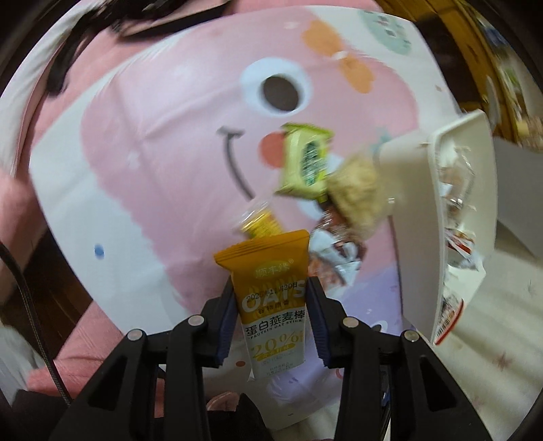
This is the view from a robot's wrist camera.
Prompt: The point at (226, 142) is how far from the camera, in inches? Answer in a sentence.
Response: The z-distance from the camera to the point at (226, 142) is 7.0 inches.

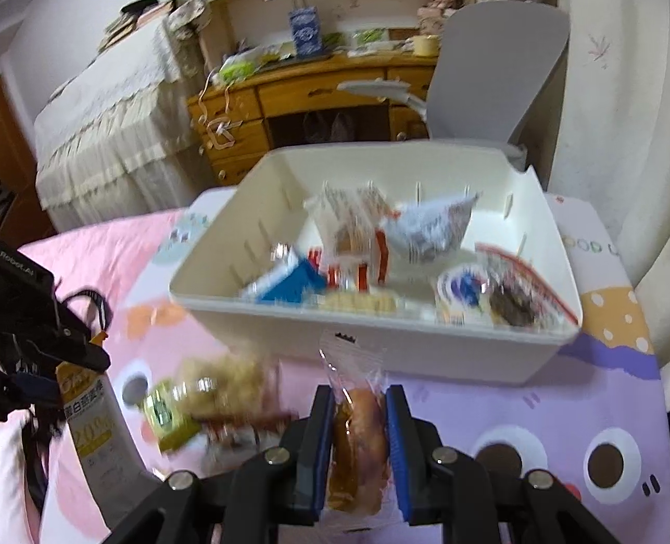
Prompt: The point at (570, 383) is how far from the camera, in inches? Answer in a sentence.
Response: The z-distance from the camera to the point at (570, 383) is 8.1 inches.

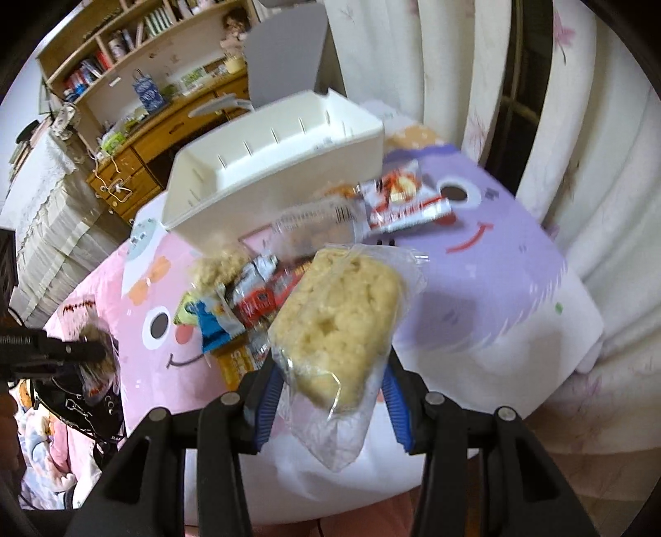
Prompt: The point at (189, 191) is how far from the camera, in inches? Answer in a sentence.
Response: The z-distance from the camera to the point at (189, 191) is 14.8 inches.

